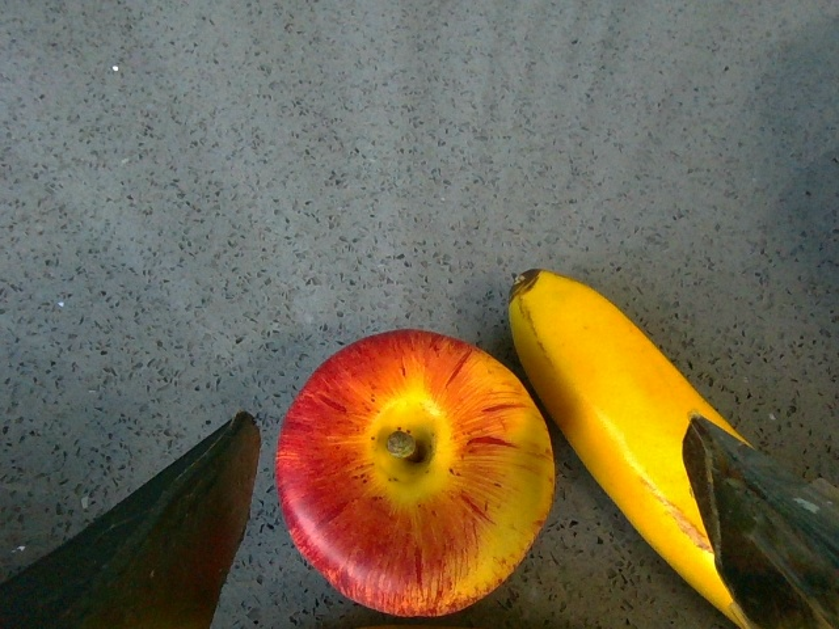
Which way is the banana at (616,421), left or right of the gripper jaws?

right

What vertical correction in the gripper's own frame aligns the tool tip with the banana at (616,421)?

down by 2.8 cm

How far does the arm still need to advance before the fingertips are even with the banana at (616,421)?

3.6 cm

